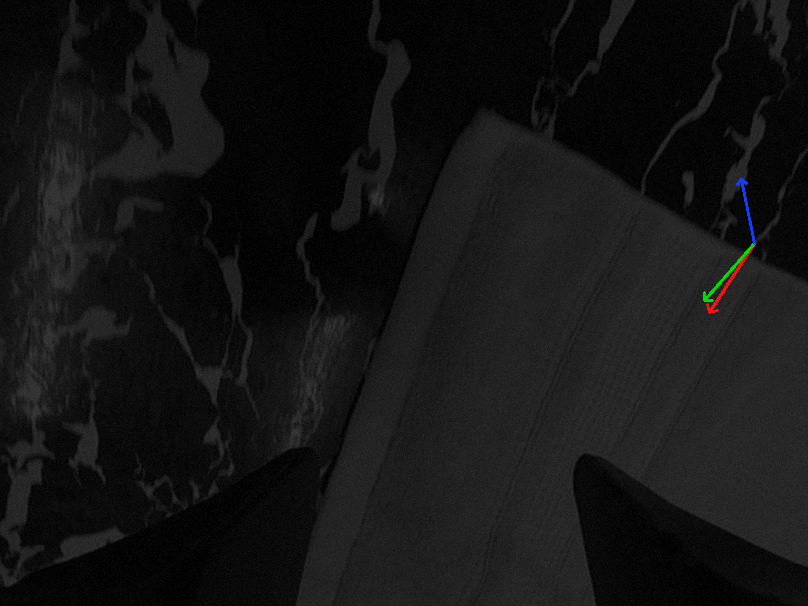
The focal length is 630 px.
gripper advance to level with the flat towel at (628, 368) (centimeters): 8.2
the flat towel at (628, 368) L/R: right
